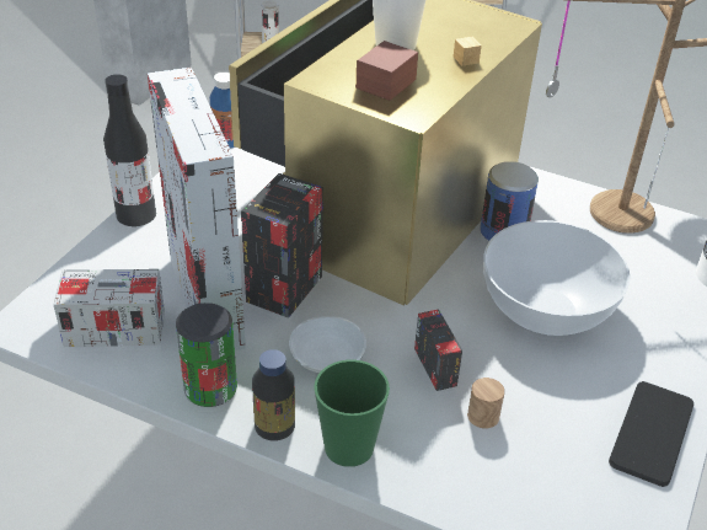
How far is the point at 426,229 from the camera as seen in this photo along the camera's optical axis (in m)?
1.297

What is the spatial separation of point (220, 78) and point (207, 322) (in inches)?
22.47

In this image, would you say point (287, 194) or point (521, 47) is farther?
point (521, 47)

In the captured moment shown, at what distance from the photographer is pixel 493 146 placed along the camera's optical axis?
1.416 m

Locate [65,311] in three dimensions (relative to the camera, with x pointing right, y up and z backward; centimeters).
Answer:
(-36.2, -5.9, -122.3)

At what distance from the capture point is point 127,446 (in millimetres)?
2112

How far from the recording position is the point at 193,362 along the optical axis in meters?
1.139

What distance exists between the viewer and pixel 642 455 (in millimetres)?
1143

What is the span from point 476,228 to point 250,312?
38.9cm

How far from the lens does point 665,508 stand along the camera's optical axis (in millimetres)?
1095

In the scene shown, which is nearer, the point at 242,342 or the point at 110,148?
the point at 242,342

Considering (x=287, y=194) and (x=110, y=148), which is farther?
(x=110, y=148)

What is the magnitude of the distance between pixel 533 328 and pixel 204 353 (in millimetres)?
435

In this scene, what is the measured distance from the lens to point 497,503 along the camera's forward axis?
1094 mm

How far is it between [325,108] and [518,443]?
1.581 ft

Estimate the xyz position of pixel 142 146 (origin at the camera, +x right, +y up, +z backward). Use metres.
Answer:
(-0.301, 0.168, -1.385)

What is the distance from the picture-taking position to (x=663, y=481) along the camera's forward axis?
43.87 inches

